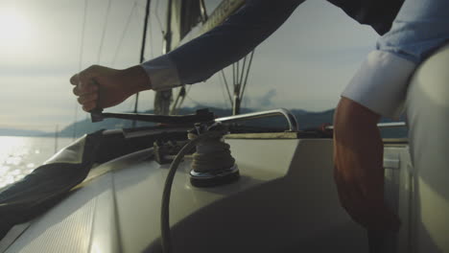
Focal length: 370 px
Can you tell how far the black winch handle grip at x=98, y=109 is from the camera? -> 0.912 metres.
